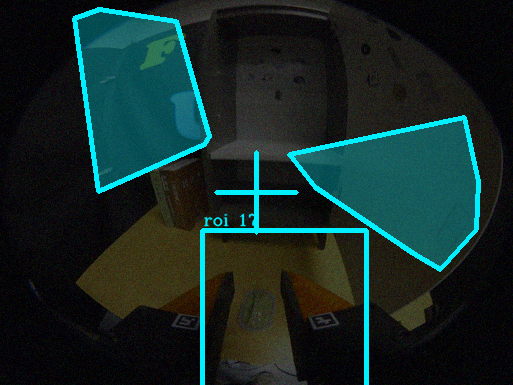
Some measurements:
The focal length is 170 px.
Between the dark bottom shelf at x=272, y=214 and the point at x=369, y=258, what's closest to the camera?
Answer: The point at x=369, y=258
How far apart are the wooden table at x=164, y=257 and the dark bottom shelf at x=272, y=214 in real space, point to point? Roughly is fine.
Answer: Roughly 371 millimetres
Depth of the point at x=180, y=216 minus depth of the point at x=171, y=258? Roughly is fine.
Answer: Roughly 110 millimetres
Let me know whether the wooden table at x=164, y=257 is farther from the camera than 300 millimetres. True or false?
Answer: True
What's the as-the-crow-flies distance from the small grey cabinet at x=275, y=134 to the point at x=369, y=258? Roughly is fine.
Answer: Roughly 586 millimetres
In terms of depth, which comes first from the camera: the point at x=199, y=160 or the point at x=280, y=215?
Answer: The point at x=280, y=215
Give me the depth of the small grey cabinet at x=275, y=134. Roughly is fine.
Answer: Roughly 653 millimetres
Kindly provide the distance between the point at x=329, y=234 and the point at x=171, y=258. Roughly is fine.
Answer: Roughly 528 millimetres
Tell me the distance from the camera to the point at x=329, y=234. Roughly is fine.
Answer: Roughly 556 millimetres
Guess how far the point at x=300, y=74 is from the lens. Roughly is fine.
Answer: Roughly 513 millimetres
